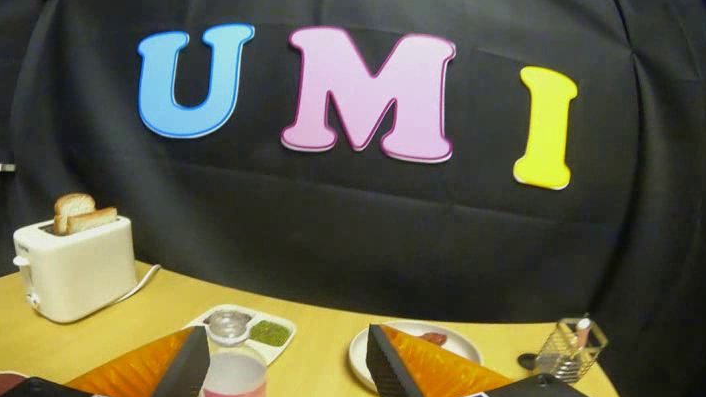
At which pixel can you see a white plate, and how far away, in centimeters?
(358, 358), 41.5 centimeters

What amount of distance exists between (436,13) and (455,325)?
731 millimetres

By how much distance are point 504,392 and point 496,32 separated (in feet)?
2.53

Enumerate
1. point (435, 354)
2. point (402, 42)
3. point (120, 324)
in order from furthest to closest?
point (402, 42)
point (120, 324)
point (435, 354)

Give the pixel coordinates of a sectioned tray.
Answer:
(256,331)

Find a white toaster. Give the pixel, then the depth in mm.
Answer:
[74,268], 353 mm

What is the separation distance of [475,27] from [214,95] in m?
0.62

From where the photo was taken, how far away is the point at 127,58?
0.65 m

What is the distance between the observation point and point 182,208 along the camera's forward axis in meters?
0.69

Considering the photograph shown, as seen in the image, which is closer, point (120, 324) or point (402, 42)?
point (120, 324)

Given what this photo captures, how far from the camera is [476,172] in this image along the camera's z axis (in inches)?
25.13

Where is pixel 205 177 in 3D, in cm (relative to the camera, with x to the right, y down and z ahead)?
(-32.6, -5.4, 67.5)

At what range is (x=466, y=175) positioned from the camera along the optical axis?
640 mm

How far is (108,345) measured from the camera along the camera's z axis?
1.096 ft

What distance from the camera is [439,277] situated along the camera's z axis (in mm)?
670

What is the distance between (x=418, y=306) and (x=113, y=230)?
24.98 inches

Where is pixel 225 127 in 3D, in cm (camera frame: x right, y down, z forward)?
(-27.2, -17.9, 65.7)

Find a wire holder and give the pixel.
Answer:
(571,351)

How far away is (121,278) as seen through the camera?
46.9cm

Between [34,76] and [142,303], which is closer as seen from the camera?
[142,303]

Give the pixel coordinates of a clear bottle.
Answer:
(234, 389)

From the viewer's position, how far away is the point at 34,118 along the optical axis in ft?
2.20
